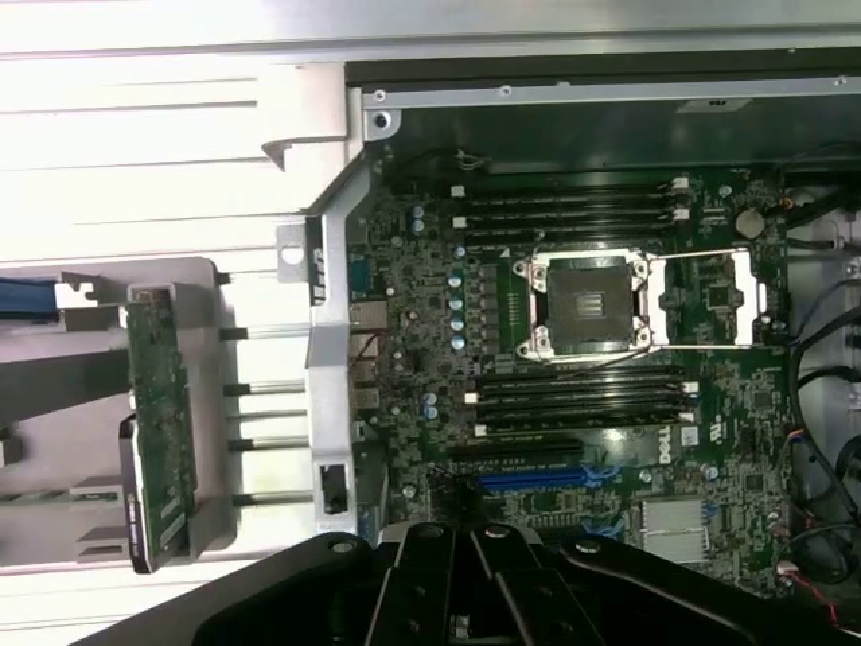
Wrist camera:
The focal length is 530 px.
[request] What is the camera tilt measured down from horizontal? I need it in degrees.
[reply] 88
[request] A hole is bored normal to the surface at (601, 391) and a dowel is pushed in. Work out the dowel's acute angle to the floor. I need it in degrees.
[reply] 88
